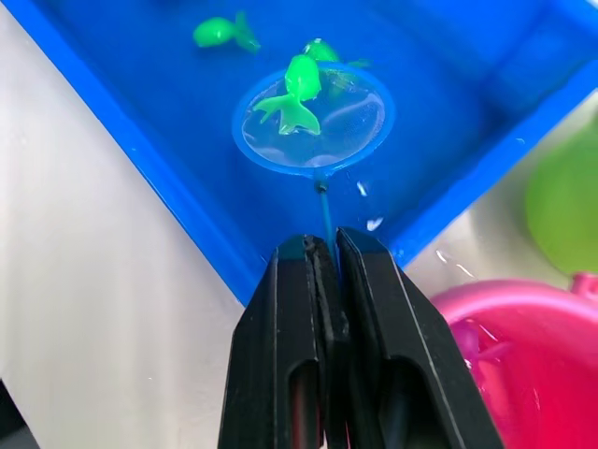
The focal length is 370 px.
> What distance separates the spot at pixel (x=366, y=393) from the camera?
Somewhere near 6.1 cm.
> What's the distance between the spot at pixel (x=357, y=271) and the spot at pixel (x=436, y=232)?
It's about 7.8 cm.
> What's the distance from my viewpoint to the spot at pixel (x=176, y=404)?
18.9 cm.
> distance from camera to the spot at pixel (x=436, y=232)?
Close to 13.6 cm.
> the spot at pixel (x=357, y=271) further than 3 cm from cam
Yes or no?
Yes.
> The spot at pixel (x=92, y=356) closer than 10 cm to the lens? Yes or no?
No.
